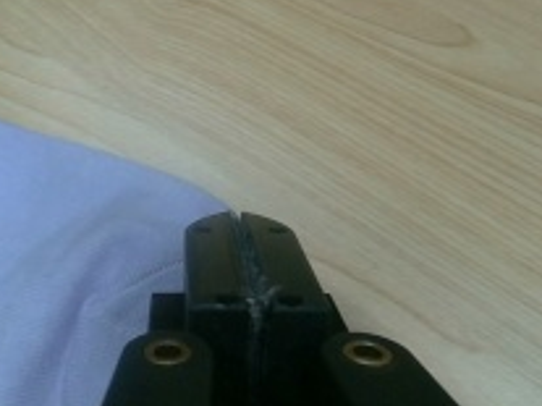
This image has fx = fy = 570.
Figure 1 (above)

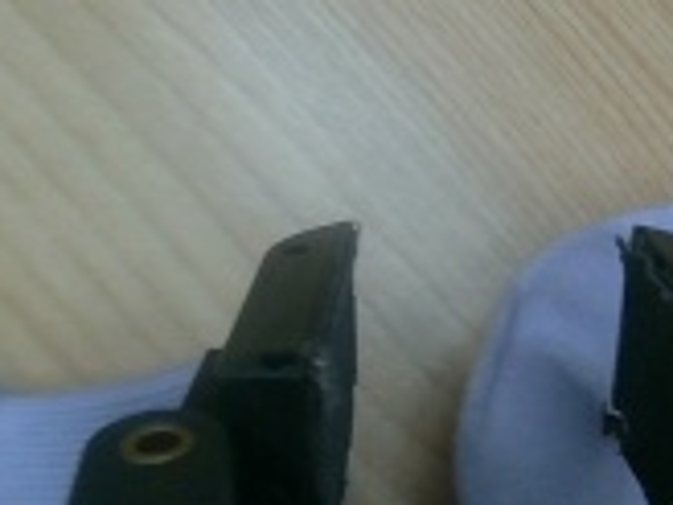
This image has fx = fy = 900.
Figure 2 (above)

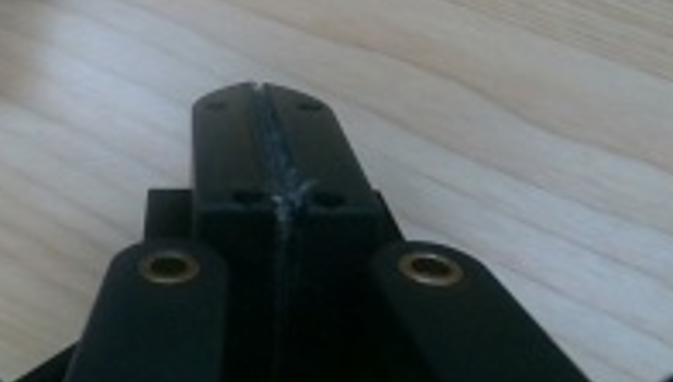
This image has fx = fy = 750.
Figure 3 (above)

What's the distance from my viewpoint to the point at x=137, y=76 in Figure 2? around 147 millimetres
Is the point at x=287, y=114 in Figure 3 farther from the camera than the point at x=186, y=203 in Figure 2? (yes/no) no
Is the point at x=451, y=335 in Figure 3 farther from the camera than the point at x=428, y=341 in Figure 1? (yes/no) no
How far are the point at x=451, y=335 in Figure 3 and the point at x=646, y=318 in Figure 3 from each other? around 81 millimetres
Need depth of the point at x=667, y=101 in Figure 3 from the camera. around 154 millimetres
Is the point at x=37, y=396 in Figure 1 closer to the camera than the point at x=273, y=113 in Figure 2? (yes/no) yes
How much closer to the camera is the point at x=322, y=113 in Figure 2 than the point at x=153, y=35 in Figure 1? 43 millimetres
